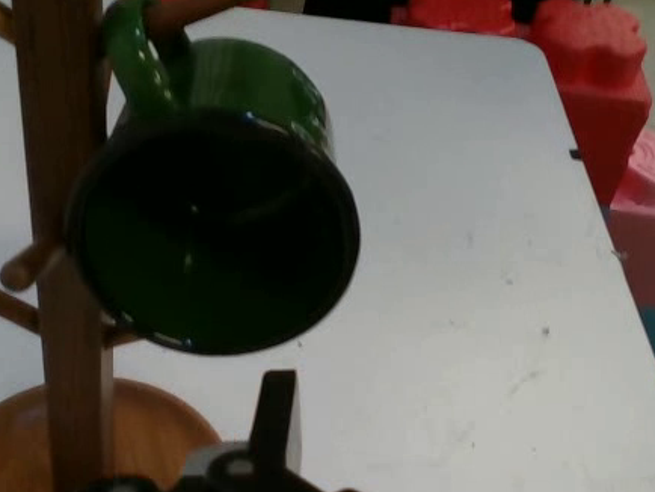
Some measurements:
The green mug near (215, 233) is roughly 8 centimeters across.
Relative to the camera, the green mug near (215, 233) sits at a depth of 36 centimeters.
